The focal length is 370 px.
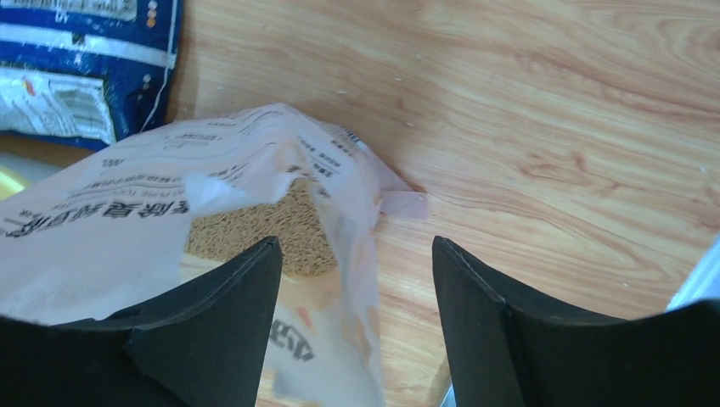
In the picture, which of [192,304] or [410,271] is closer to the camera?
[192,304]

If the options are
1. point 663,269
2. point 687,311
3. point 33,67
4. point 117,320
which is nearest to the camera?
point 687,311

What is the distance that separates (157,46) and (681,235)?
0.48m

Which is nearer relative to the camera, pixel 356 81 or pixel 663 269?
pixel 356 81

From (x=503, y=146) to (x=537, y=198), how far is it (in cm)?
5.8

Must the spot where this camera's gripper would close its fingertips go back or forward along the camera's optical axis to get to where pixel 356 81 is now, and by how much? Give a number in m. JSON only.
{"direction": "forward", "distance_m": 0.159}

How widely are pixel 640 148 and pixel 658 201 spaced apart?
0.05 meters

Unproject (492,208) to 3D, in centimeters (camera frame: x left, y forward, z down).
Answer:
(-12.3, 33.1, 0.6)

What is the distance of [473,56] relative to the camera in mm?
292

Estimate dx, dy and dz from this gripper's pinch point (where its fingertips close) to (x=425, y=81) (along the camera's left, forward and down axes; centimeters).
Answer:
(-6.4, 15.3, -11.8)

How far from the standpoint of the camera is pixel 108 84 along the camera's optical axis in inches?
10.96

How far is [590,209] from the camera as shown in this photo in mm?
322

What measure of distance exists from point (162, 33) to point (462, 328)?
1.032 feet

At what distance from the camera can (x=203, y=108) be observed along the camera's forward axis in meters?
0.33

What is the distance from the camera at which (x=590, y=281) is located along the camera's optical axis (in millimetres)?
343

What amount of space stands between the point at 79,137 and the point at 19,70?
63 millimetres

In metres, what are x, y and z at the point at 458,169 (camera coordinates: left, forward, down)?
(-0.091, 0.323, -0.029)

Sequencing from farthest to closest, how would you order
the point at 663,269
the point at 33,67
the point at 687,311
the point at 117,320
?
the point at 663,269 > the point at 33,67 > the point at 117,320 > the point at 687,311

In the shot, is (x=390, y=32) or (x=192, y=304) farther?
(x=390, y=32)

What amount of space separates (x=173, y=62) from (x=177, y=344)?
304mm

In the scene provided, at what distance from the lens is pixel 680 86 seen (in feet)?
0.93

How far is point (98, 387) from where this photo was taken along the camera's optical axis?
0.05m

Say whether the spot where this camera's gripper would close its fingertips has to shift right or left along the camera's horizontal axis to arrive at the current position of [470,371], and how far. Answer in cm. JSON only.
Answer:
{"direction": "right", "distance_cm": 3.7}

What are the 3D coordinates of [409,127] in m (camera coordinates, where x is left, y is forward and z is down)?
(-0.046, 0.315, -0.064)

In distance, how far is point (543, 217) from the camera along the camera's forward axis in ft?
1.08

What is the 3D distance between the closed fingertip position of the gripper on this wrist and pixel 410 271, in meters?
0.23

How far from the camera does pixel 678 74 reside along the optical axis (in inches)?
11.07
